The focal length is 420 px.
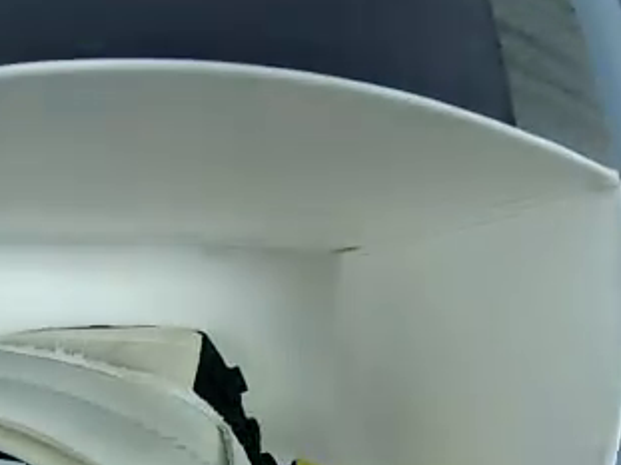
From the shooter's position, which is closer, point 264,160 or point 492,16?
point 264,160

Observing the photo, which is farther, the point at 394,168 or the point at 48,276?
the point at 48,276

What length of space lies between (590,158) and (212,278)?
28.3cm

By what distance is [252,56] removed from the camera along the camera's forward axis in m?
0.202

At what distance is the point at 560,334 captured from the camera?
0.069 metres

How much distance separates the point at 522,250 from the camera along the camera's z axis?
0.083 m

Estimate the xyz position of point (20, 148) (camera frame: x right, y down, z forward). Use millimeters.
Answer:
(-42, -14, 51)

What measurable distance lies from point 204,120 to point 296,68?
0.568ft

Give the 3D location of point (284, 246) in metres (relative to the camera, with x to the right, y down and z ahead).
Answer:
(-0.011, 0.006, 0.181)

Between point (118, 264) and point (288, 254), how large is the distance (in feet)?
0.245

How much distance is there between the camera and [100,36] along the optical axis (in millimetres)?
183

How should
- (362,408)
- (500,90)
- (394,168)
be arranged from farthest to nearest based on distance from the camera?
(500,90) → (362,408) → (394,168)

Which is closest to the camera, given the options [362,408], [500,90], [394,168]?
[394,168]

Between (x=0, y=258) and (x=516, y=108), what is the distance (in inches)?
11.95

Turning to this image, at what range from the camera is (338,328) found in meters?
0.187

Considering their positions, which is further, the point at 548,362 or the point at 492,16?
the point at 492,16

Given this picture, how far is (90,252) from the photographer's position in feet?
0.537

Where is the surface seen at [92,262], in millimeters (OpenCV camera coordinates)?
(-93, 11, 163)

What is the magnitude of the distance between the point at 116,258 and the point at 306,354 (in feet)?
0.308

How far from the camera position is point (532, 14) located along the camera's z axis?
0.278 m

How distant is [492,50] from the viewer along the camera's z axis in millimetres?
252

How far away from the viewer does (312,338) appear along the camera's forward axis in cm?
18.5

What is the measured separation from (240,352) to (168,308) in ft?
0.120
